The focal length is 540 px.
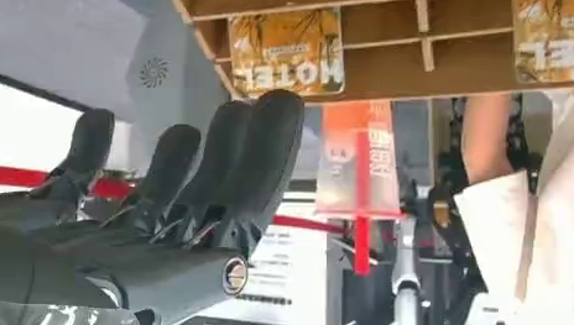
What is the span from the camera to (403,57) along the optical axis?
263mm

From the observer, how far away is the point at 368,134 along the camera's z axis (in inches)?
20.93

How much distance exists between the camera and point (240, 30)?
0.255m

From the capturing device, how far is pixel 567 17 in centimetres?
22.2

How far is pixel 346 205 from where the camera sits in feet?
1.737

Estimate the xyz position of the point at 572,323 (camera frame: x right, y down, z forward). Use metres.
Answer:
(0.405, 0.230, 0.854)

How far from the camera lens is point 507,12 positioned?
231mm

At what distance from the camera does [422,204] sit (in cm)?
235.2

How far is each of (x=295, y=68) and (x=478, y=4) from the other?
3.20 inches

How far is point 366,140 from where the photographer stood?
532mm

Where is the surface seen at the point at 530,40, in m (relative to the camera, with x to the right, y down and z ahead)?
(0.095, -0.049, 0.226)

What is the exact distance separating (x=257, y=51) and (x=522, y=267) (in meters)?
0.797

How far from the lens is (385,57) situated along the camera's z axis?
26.5cm

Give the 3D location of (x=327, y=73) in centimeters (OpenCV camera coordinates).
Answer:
(1.8, -4.1, 25.0)
